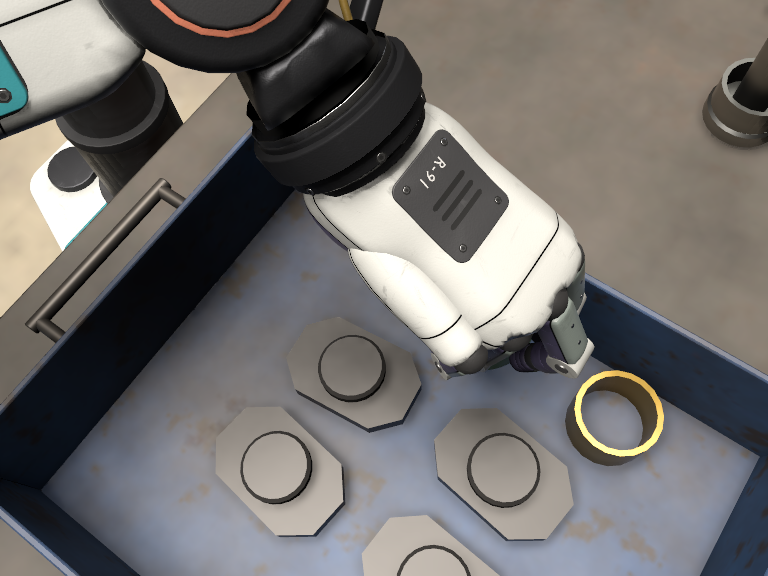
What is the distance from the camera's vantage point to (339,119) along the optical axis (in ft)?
0.76

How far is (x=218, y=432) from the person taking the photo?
0.43 m

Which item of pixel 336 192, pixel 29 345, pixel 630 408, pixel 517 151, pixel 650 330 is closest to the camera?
pixel 336 192

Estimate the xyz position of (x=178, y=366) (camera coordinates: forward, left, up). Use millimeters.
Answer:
(453, 129, -49)

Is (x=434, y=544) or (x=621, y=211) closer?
(x=434, y=544)

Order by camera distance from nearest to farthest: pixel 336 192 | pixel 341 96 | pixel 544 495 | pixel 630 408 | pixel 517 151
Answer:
pixel 341 96
pixel 336 192
pixel 544 495
pixel 630 408
pixel 517 151

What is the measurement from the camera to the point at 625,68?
20.91 inches

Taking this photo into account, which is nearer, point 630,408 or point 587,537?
point 587,537

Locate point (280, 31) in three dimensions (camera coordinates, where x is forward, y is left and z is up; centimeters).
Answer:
(20.8, 3.0, 7.4)

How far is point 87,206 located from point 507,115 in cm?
111.1

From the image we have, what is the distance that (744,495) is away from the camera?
39.6 cm

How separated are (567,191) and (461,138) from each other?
24.2cm

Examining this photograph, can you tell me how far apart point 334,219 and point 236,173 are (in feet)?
0.60

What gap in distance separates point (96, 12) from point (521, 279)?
16.9 centimetres

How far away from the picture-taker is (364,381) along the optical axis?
1.377 ft

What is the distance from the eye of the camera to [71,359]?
384 millimetres

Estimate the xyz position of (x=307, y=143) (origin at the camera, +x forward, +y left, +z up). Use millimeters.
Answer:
(237, 25, 47)

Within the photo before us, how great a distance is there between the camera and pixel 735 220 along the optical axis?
0.48 m

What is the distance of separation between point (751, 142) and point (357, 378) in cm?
31.3

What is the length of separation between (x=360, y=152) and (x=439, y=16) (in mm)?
367

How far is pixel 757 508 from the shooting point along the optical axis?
1.199 ft

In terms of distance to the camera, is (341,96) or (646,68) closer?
(341,96)

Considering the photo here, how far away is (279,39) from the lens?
0.21 metres
